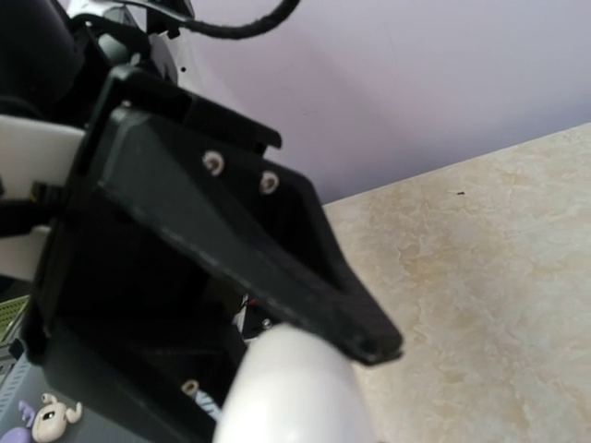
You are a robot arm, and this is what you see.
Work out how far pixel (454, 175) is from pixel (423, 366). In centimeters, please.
About 34.9cm.
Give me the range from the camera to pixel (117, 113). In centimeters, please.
About 11.3cm.
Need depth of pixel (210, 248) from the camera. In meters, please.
About 0.098m.
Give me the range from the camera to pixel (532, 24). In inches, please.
About 24.9in.
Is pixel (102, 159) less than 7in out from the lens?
Yes.
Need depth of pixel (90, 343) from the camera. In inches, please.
About 4.6in.
